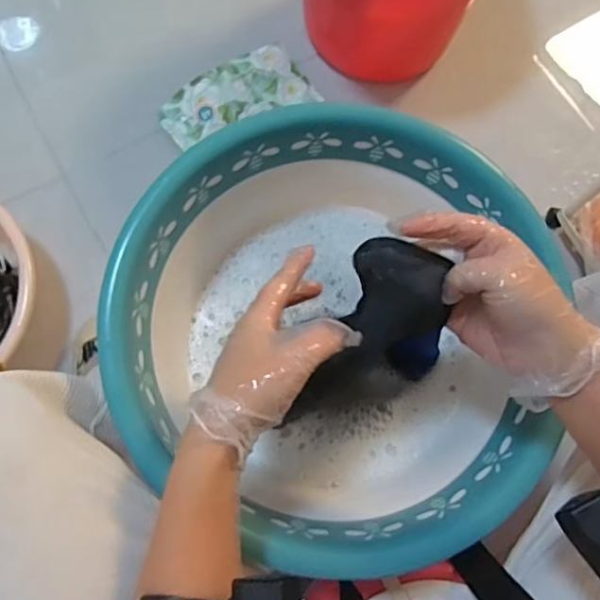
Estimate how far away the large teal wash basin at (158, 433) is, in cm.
49.4
